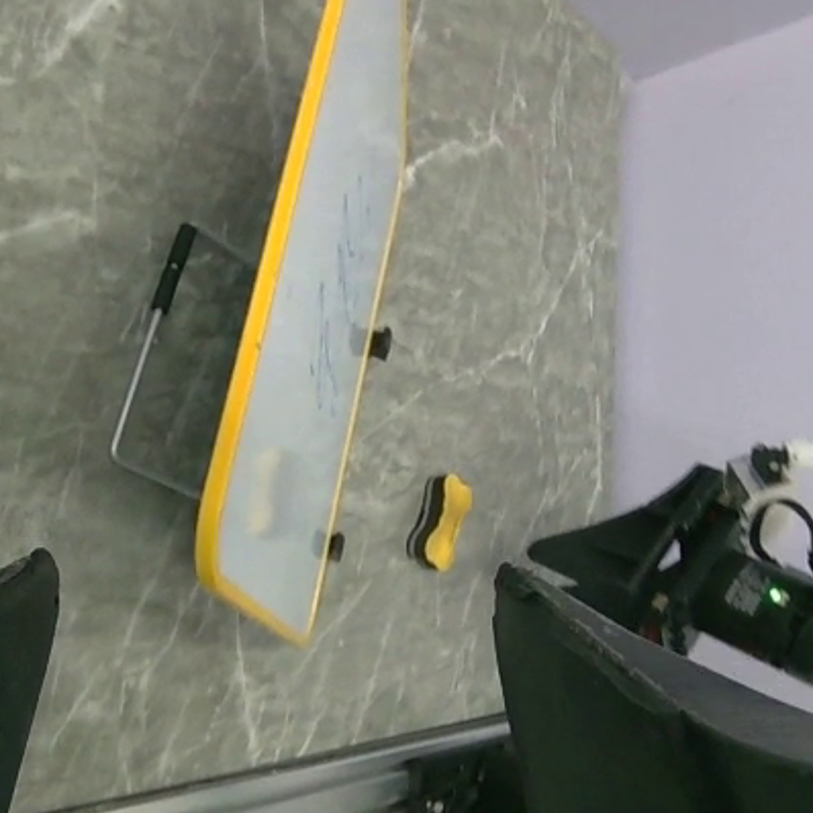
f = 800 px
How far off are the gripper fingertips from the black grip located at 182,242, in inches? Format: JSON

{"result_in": 14.1}

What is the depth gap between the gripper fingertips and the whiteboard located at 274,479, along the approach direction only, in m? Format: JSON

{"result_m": 0.119}

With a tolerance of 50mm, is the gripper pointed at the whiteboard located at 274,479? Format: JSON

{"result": false}

